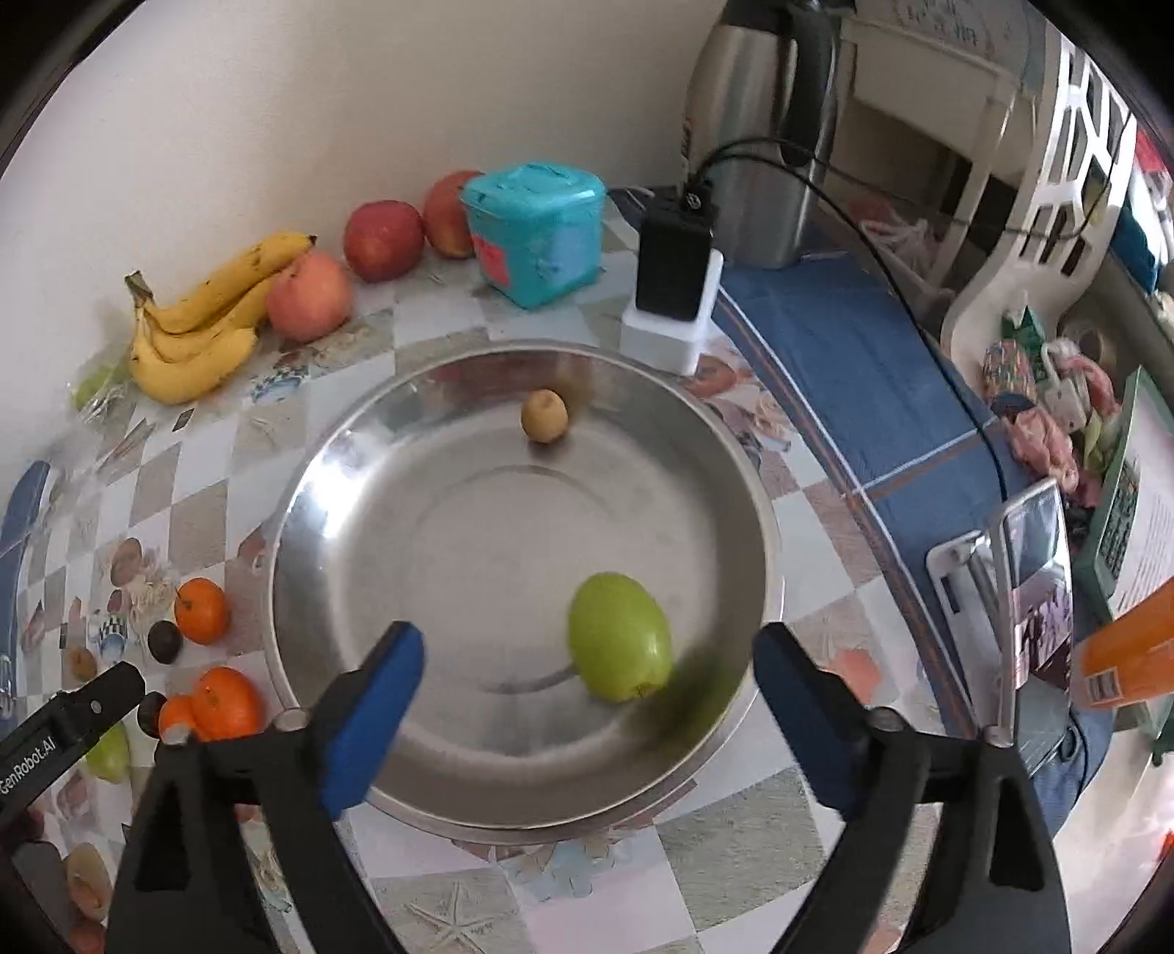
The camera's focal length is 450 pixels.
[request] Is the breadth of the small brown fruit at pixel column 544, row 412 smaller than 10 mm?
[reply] nope
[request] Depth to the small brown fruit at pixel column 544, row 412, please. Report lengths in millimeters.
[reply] 224 mm
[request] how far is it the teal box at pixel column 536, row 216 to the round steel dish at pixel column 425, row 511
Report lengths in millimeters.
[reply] 184 mm
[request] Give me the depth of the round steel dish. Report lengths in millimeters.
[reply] 222 mm
